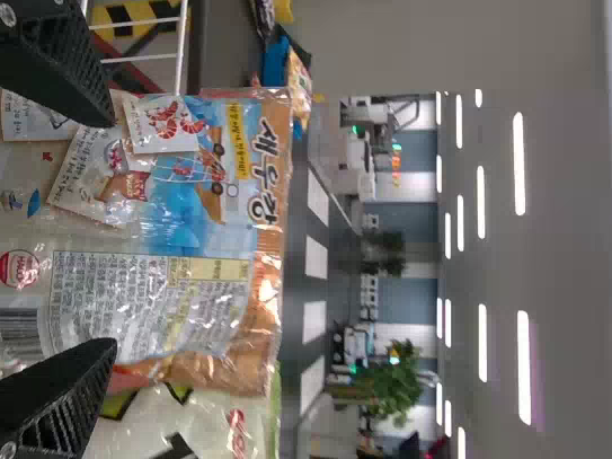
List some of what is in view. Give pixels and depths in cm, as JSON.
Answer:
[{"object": "upright snack bag", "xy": [166, 302], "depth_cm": 20.2}]

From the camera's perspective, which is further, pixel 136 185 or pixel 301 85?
pixel 301 85

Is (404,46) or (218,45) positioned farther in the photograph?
(404,46)

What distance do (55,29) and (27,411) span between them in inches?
3.83

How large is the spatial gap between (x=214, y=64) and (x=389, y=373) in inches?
256.66

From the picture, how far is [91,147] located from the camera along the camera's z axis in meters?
0.186

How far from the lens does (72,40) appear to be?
0.395 feet

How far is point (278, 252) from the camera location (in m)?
0.232

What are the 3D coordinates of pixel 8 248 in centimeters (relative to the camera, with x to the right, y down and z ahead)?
(-12.0, 0.8, 17.4)

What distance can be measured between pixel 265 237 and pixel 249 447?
0.112 m

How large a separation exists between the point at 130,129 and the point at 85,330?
3.60 inches

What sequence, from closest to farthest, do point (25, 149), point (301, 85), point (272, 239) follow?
point (25, 149) < point (272, 239) < point (301, 85)

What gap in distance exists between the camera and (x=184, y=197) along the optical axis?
20.2cm

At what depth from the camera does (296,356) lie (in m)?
5.203

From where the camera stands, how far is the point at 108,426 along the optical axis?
0.635 feet

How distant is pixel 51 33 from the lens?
11.1 cm

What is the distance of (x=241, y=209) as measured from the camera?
0.218 m

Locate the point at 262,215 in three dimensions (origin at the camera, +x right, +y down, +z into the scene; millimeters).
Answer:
(-22, -7, 224)
